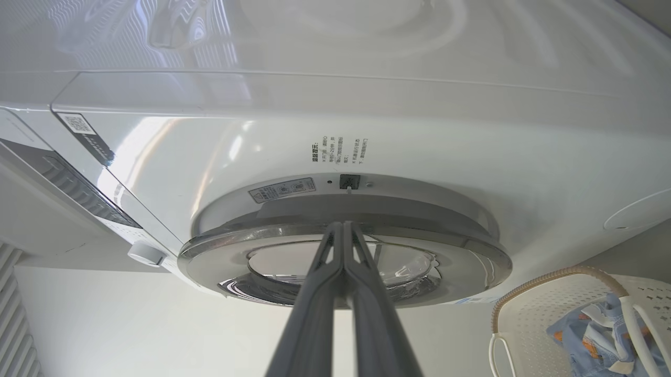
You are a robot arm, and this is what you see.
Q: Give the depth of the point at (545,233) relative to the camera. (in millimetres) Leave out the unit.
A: 289
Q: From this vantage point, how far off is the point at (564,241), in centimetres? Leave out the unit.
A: 30.4
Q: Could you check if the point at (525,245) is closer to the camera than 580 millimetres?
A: Yes
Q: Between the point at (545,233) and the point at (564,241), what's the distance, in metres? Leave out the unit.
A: 0.043
